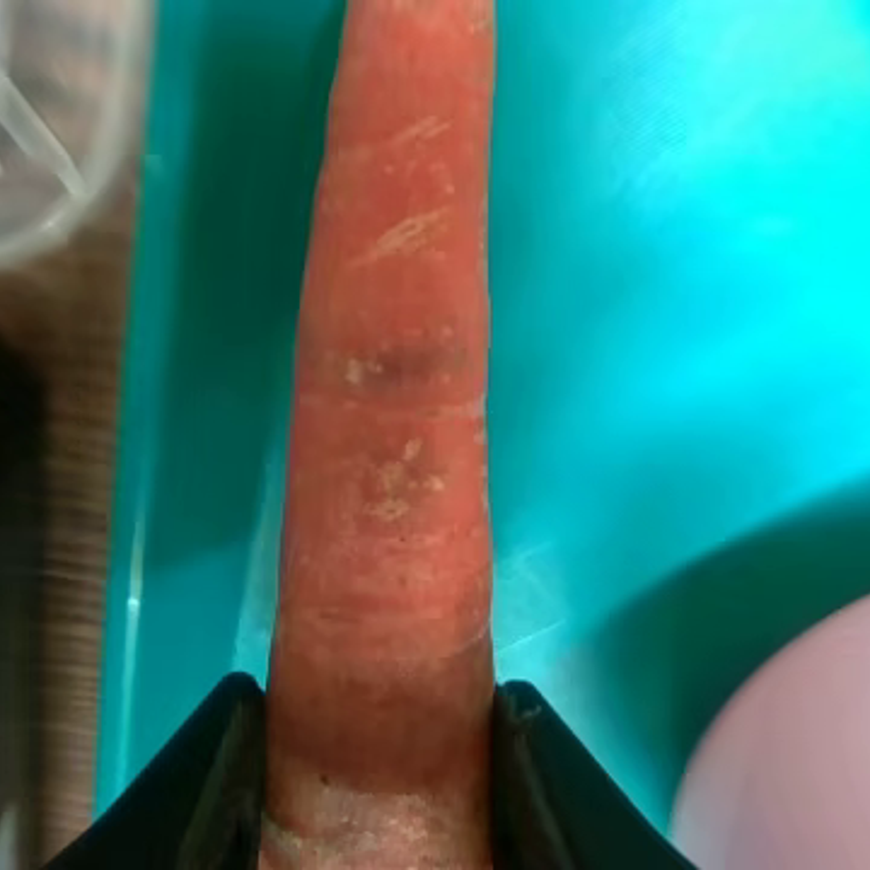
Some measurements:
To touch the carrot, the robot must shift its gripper 0.1 cm right, 1.8 cm up and 1.1 cm back.
